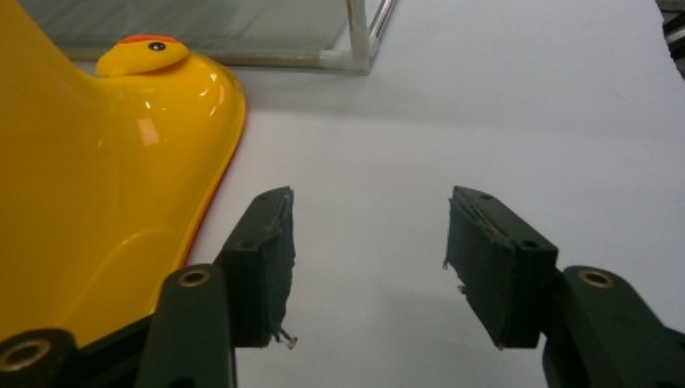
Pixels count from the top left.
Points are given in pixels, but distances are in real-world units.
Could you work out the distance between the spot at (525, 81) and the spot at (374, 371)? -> About 6.9 inches
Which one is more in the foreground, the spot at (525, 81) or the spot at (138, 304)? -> The spot at (138, 304)
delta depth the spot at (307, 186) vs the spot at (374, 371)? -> About 2.1 inches
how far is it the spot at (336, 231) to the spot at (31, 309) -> About 5.6 inches
